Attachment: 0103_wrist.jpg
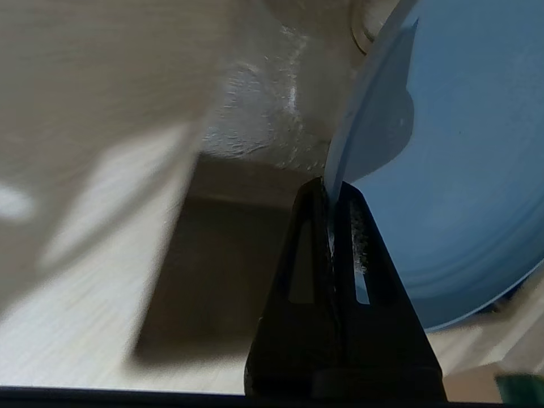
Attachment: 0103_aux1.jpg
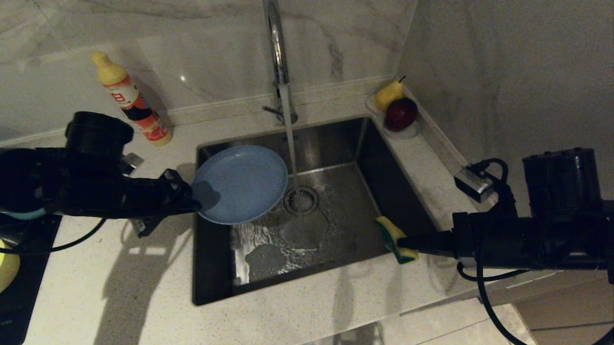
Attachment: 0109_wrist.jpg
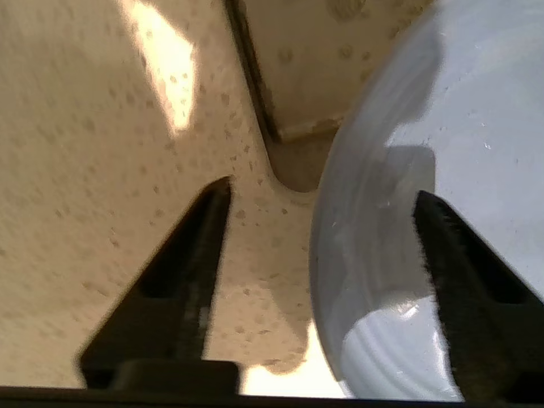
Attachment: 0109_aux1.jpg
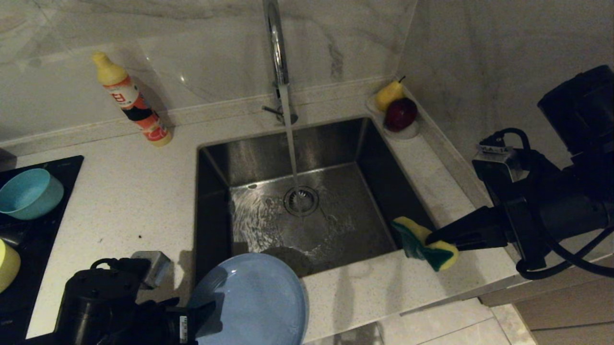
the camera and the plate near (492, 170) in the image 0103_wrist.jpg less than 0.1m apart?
no

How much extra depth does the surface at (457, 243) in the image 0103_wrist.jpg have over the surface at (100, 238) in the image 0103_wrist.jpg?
The gap is 0.035m.

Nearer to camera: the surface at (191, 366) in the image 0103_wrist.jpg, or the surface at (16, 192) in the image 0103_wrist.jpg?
Going with the surface at (16, 192) in the image 0103_wrist.jpg.

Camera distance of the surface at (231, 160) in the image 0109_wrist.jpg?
Somewhere near 0.136m.

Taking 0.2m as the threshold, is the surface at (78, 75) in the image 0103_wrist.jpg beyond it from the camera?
no

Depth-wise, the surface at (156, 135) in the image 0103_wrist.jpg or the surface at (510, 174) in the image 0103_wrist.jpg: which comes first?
The surface at (156, 135) in the image 0103_wrist.jpg is the nearer one.

